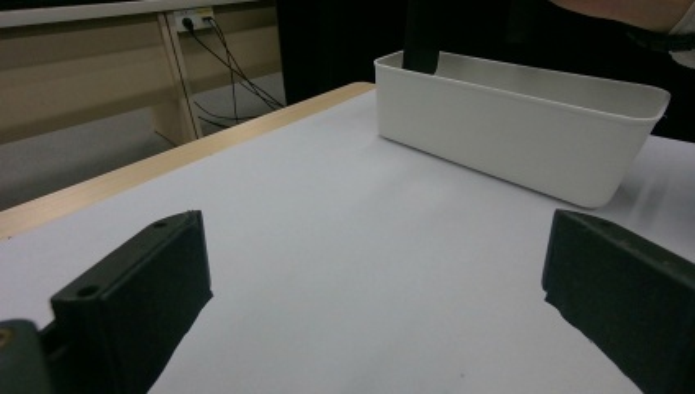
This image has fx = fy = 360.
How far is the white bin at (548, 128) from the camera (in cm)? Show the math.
Physical span ~ 25.6 cm
Opposite edges: (378, 107), (639, 150)
Apparent span = sqrt((639 - 378)**2 + (150 - 107)**2) = 265 px
Depth = focal length * physical span / apparent span = 360 * 25.6 / 265 = 34.8 cm
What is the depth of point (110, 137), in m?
2.01
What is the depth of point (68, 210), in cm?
36.6
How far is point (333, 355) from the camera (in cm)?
21.6
